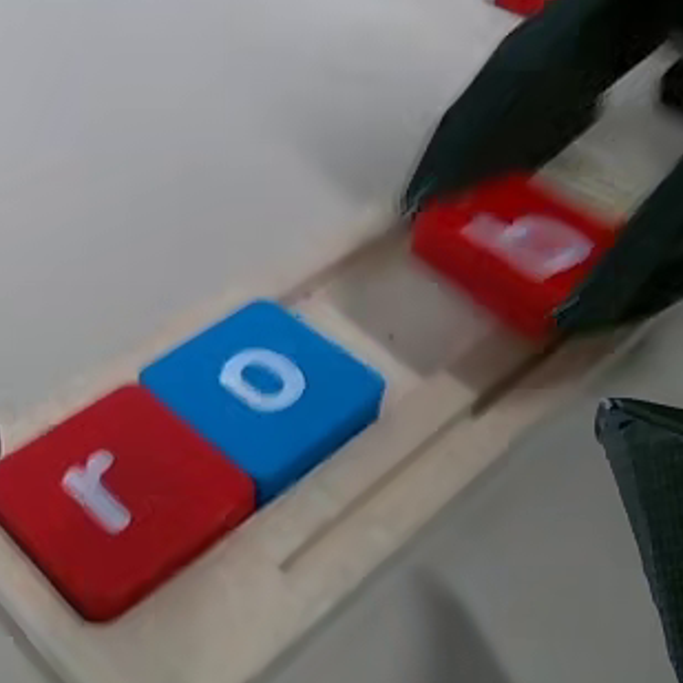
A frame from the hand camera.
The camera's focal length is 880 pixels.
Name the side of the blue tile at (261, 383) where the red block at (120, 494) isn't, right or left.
Right.
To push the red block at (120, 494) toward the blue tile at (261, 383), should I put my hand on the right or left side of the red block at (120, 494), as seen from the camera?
Left.
